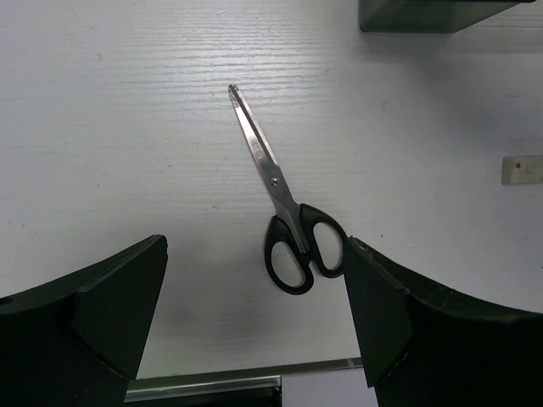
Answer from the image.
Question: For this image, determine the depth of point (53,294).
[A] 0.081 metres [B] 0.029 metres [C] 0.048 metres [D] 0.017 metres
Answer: A

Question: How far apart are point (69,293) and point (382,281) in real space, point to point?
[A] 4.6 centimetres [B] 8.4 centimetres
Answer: B

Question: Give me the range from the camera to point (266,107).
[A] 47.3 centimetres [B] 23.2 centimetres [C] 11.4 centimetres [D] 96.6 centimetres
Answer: B

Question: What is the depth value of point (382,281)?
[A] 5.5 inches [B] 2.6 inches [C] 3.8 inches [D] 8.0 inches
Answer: C

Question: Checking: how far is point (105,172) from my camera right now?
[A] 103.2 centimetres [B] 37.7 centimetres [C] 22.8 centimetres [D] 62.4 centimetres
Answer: C

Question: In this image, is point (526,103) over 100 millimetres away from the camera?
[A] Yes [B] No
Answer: A

